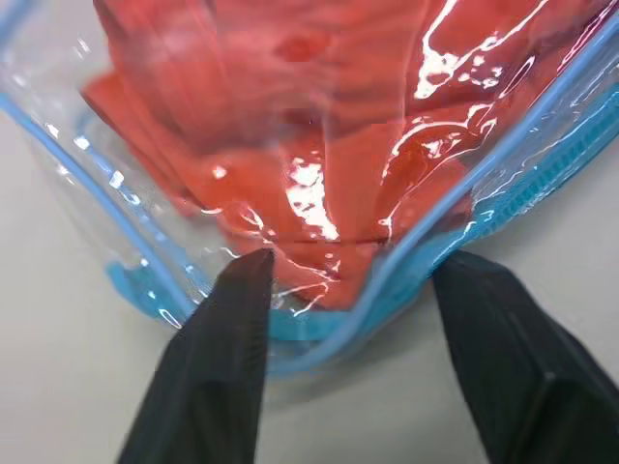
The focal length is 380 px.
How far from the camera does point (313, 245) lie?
0.366 ft

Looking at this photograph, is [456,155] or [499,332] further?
[456,155]

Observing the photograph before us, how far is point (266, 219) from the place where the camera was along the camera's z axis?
12.2cm

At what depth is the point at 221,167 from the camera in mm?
135

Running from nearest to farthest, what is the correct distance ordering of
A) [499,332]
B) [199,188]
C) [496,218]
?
[499,332] → [496,218] → [199,188]

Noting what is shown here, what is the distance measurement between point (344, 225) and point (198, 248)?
0.06 meters

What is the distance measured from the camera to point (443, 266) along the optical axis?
0.08 meters

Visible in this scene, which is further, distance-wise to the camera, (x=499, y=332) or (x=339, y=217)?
(x=339, y=217)

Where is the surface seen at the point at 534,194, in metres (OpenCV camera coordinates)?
(0.055, -0.010, 0.093)

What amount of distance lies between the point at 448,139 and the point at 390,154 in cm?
1.6

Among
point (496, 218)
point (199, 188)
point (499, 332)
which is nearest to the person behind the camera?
point (499, 332)

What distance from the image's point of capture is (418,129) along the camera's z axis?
0.10m

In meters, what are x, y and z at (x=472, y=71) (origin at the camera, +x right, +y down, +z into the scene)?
(0.044, -0.044, 0.102)

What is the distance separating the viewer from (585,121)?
0.09 m

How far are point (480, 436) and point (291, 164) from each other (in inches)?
3.50

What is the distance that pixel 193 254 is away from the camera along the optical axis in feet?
0.44

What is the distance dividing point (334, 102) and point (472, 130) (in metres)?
0.04

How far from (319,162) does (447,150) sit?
0.04 meters

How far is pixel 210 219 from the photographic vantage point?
13.3 centimetres

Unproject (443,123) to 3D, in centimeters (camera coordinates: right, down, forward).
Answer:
(3.6, -3.0, 10.3)

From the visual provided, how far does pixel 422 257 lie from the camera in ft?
0.28

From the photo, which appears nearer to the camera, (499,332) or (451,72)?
(499,332)

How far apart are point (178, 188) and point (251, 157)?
30 mm
